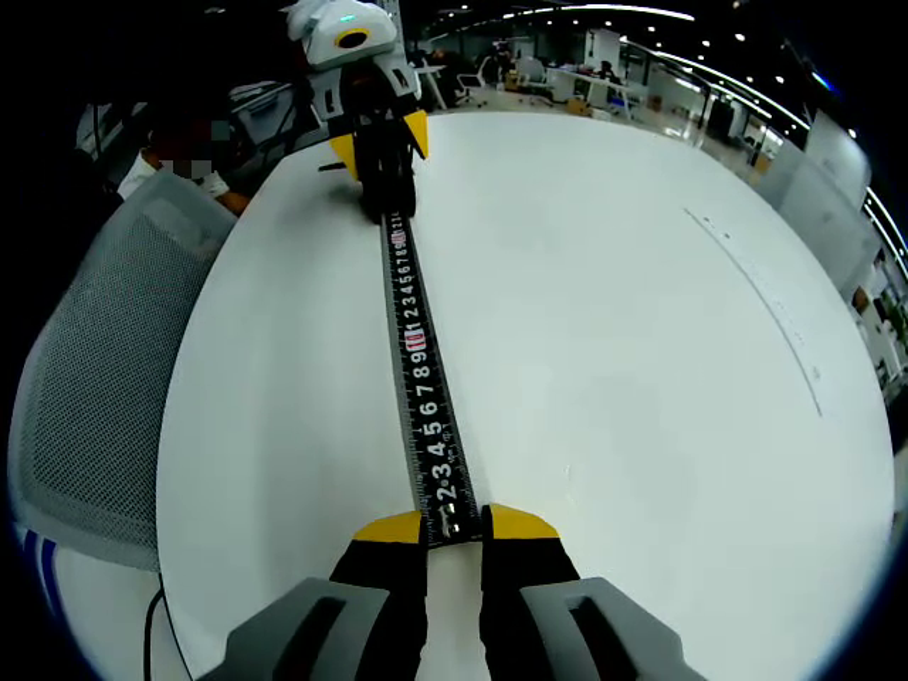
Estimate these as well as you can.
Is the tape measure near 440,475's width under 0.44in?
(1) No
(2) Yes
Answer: (1)
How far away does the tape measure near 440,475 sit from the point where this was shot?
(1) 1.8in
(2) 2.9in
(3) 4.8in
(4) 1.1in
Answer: (3)
